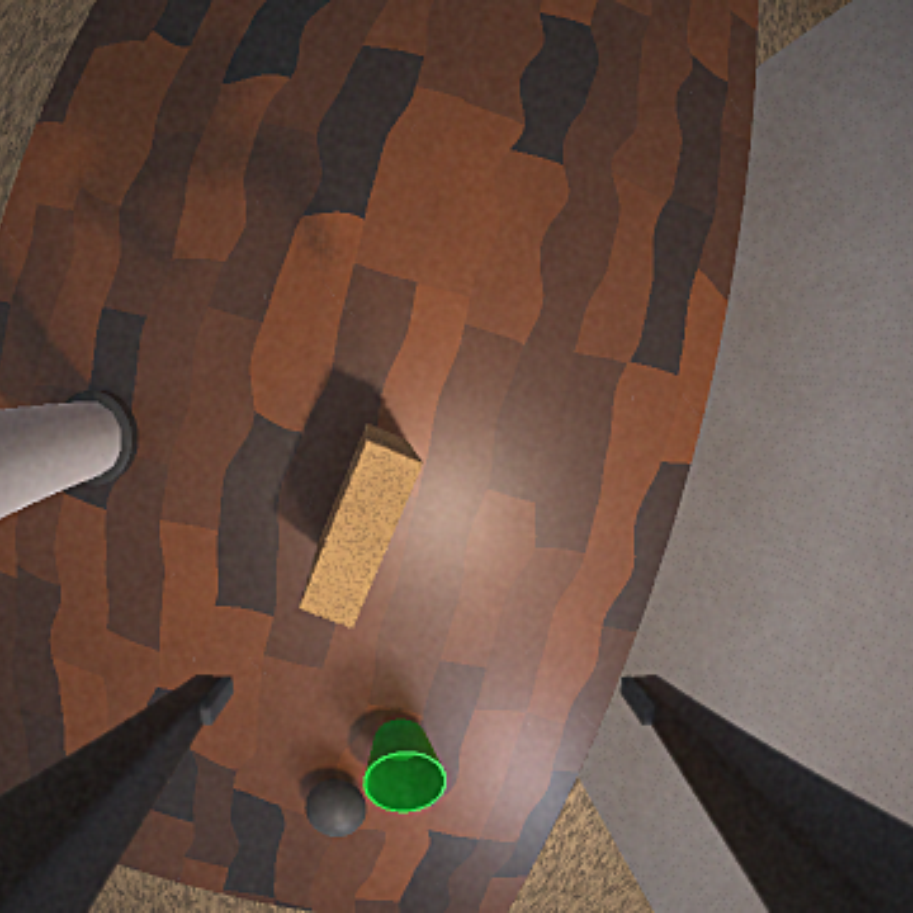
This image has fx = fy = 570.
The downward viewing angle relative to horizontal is 79°.
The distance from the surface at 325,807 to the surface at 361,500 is 14.3 in.
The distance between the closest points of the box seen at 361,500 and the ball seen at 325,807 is 9.7 in.
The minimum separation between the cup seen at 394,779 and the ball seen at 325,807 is 1.3 in.
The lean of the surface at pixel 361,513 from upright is 90°.
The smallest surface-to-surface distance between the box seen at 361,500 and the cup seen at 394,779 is 6.8 in.
